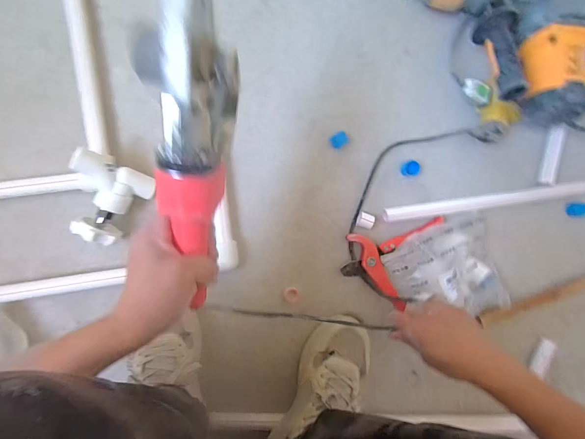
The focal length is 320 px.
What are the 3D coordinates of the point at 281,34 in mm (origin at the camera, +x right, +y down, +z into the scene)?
(-18, -315, 545)

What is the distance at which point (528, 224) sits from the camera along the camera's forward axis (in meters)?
0.582

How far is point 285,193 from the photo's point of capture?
21.88 inches

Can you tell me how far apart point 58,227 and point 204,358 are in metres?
0.322

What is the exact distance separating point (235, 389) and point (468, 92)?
2.153 feet

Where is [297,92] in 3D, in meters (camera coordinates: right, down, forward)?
(0.009, -0.220, 0.553)

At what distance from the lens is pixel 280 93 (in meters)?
0.548

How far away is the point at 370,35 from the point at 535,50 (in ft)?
0.884

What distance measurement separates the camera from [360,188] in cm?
56.3

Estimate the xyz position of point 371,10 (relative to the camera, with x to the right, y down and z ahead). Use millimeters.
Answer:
(136, -357, 548)

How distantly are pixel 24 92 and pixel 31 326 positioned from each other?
37.7cm

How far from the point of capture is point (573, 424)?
1.129ft

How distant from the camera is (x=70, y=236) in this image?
20.44 inches

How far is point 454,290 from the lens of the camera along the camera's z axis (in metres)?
0.499

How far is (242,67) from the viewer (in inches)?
21.06

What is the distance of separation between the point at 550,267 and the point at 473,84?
1.247 ft

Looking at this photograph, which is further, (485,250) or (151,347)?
(485,250)

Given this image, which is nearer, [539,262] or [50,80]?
[50,80]

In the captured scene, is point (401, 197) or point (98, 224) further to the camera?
point (401, 197)

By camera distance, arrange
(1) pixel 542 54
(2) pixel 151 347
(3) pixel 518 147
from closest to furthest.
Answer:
1. (2) pixel 151 347
2. (1) pixel 542 54
3. (3) pixel 518 147

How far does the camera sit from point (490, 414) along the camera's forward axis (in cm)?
54.1

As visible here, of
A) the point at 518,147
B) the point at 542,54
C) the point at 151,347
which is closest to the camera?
the point at 151,347

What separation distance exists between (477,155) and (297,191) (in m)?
0.322
